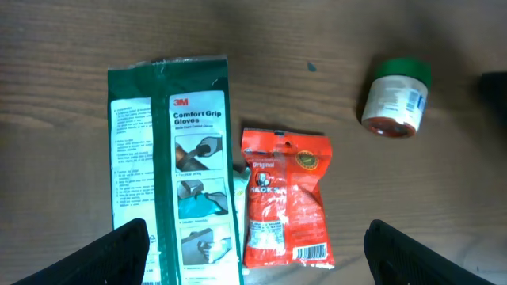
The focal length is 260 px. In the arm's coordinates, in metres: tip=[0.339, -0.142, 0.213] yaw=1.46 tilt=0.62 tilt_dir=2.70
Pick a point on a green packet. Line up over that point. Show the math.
Green packet: pixel (168, 94)
Going straight down, the gripper lands at: (215, 195)
Gap right in the picture ≈ -0.053 m
Gap up in the picture ≈ 0.108 m
Picture right, in the arm's axes = (cos(yaw), sin(yaw)) = (cos(1.46), sin(1.46)) = (0.111, 0.994)
Picture up, in the arm's axes = (-sin(yaw), cos(yaw)) = (-0.994, 0.111)
Move = gap right × picture right + gap up × picture up = -0.053 × (0.111, 0.994) + 0.108 × (-0.994, 0.111) = (-0.113, -0.041) m
Goal = tip + move = (0.339, -0.142) + (-0.113, -0.041) = (0.226, -0.183) m
Length of the move = √((-0.113)² + (-0.041)²) = 0.120 m
Lined up already (within 0.02 m)? 0.120 ≥ 0.02, so no
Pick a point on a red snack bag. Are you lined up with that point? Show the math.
Red snack bag: pixel (287, 157)
Going straight down, the gripper lands at: (215, 195)
Gap right in the picture ≈ 0.084 m
Gap up in the picture ≈ 0.043 m
Picture right, in the arm's axes = (cos(yaw), sin(yaw)) = (cos(1.46), sin(1.46)) = (0.111, 0.994)
Picture up, in the arm's axes = (-sin(yaw), cos(yaw)) = (-0.994, 0.111)
Move = gap right × picture right + gap up × picture up = 0.084 × (0.111, 0.994) + 0.043 × (-0.994, 0.111) = (-0.033, 0.088) m
Goal = tip + move = (0.339, -0.142) + (-0.033, 0.088) = (0.306, -0.054) m
Length of the move = √((-0.033)² + 0.088²) = 0.094 m
Lined up (within 0.02 m)? 0.094 ≥ 0.02, so no
